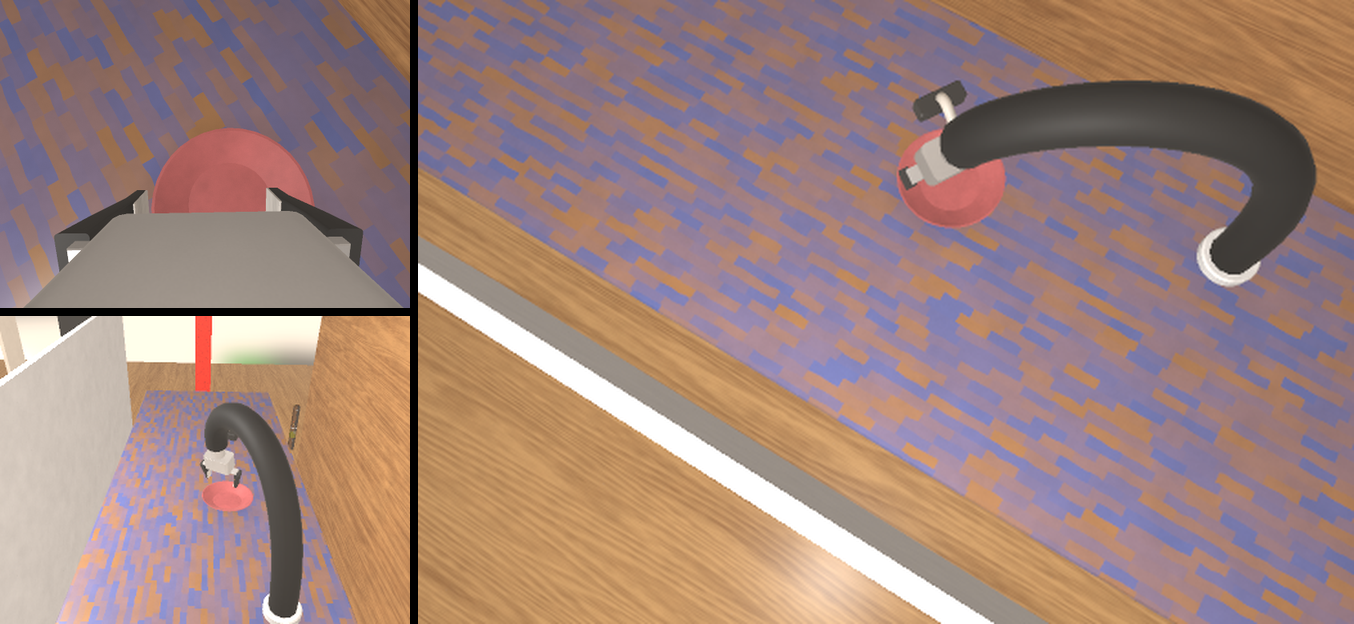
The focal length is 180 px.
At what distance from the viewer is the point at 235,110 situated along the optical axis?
0.752ft

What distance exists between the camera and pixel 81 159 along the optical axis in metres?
0.22

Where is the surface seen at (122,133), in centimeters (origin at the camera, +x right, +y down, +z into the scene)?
(-10.4, -2.6, 22.7)

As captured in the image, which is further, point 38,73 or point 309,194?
point 38,73

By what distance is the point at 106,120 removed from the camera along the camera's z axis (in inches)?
9.05

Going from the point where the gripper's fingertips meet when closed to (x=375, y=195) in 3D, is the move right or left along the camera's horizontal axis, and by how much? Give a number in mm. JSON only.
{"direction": "right", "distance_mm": 197}

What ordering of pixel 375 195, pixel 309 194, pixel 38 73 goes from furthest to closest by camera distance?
1. pixel 38 73
2. pixel 375 195
3. pixel 309 194

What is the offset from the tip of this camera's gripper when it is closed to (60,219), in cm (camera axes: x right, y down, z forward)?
(-17.0, 3.7, 6.6)

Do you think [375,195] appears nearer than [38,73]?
Yes

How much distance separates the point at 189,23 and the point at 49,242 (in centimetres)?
32.5

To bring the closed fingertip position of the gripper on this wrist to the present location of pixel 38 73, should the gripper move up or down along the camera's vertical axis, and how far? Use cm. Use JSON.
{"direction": "up", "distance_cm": 14.6}

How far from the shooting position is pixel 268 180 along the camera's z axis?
209mm

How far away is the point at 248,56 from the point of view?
241 mm

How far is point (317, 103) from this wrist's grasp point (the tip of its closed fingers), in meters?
0.19

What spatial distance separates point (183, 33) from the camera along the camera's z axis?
248 mm

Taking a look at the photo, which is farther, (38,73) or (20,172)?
(38,73)

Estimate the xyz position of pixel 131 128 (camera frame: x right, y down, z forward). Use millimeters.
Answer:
(-93, -32, 227)

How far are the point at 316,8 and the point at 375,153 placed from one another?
0.687ft

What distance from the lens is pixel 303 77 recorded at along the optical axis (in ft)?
0.77

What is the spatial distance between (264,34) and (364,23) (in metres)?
0.39

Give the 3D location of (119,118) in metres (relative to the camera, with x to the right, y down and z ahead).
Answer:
(-0.108, -0.045, 0.230)

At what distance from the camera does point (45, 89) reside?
0.24 meters

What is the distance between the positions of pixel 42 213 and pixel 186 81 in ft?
0.77

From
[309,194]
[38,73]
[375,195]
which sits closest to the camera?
[309,194]

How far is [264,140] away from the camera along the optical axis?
200 millimetres

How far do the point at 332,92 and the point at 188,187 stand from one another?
21.7cm

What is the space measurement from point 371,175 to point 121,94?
0.32m
